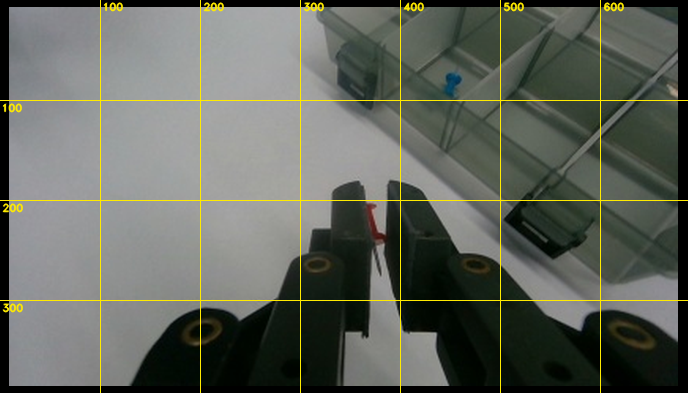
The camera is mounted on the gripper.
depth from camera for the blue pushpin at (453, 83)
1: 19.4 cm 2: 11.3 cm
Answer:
1: 19.4 cm
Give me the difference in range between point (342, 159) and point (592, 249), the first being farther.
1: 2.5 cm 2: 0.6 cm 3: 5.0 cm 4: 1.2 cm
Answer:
3: 5.0 cm
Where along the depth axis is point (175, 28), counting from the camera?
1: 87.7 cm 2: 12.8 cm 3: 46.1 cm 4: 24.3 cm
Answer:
4: 24.3 cm
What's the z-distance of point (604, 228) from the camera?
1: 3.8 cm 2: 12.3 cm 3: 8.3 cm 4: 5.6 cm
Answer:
2: 12.3 cm
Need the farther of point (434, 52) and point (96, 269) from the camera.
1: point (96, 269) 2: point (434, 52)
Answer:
2: point (434, 52)
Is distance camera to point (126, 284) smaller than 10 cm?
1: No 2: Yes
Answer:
1: No
